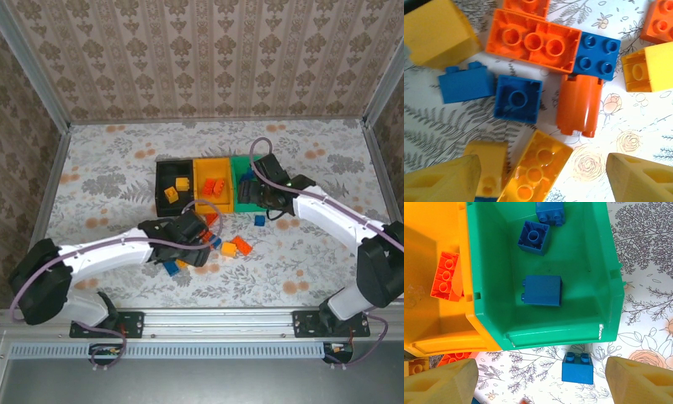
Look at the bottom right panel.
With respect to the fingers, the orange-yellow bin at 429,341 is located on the left.
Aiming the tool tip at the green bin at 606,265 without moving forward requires forty-eight millimetres to the right and forty-six millimetres up.
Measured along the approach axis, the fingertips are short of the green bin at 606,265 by fifty-two millimetres.
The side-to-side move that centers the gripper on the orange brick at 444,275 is one hundred twenty-nine millimetres to the left.
